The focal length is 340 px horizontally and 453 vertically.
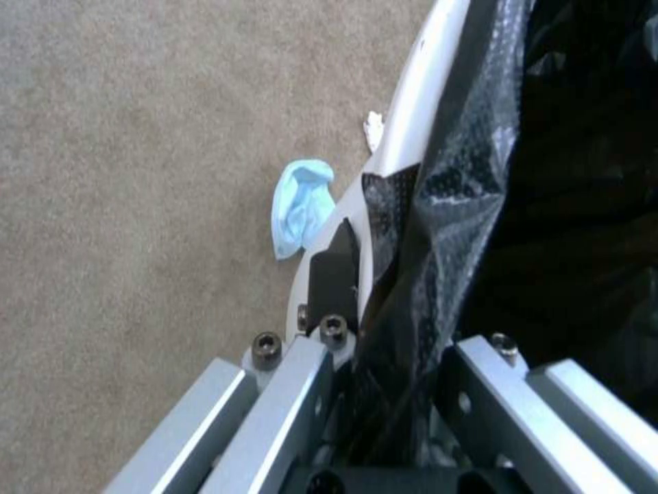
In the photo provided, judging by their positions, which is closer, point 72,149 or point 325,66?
point 72,149

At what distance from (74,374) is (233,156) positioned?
0.24 m

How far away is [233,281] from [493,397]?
339mm

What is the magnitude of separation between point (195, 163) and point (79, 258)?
0.14 meters

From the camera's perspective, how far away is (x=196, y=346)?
0.34 meters

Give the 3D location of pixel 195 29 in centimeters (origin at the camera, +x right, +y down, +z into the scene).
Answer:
(-17.7, -21.5, 44.3)

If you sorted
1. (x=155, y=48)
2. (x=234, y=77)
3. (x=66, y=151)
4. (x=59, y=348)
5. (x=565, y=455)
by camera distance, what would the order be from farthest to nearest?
(x=234, y=77), (x=155, y=48), (x=66, y=151), (x=59, y=348), (x=565, y=455)

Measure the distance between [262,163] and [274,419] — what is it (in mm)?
394

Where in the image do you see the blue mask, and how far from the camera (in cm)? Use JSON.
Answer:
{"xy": [298, 206], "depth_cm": 40.1}

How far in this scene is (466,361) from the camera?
0.08 metres

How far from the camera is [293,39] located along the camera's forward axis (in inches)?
20.85

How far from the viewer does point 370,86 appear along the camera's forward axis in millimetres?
591

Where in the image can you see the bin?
(411, 117)

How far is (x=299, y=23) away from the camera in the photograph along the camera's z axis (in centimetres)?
54.4

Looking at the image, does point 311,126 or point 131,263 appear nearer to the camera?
point 131,263

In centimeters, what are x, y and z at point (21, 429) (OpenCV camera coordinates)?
(-24.4, 11.0, 26.6)

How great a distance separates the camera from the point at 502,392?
7.3 cm

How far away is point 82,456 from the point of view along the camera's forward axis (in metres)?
0.28

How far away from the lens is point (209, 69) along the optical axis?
438 mm
